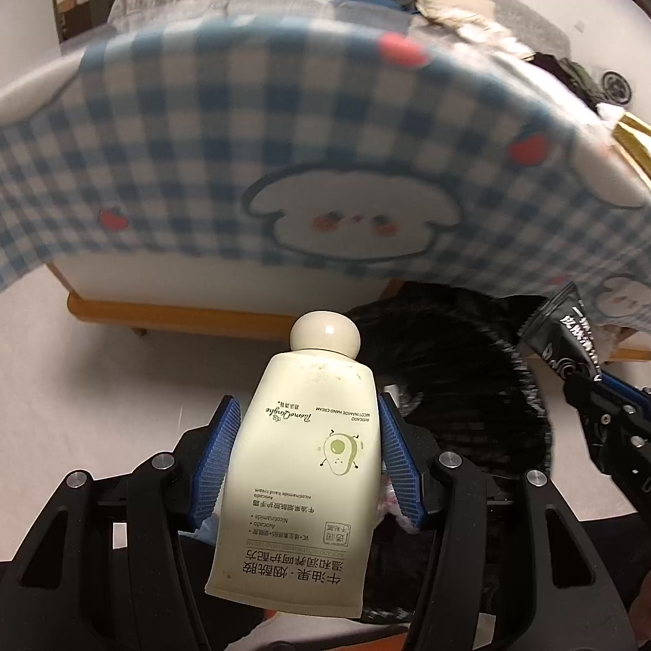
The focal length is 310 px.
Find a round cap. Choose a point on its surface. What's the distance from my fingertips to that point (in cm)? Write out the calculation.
Where the fingertips would meet: pixel (304, 409), depth ≈ 13.1 cm
Round cap: pixel (320, 331), depth ≈ 11.7 cm
Forward = object depth − fingertip depth = 11.7 − 13.1 = -1.4 cm
Right of the fingertips ≈ 0.6 cm
Down from the fingertips ≈ -3.4 cm
Total distance = √(forward² + right² + down²) = √((-1.4)² + 0.6² + (-3.4)²) = 3.7 cm
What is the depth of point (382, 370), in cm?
34.3
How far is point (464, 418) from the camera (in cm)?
31.6
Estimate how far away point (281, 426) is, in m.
0.097
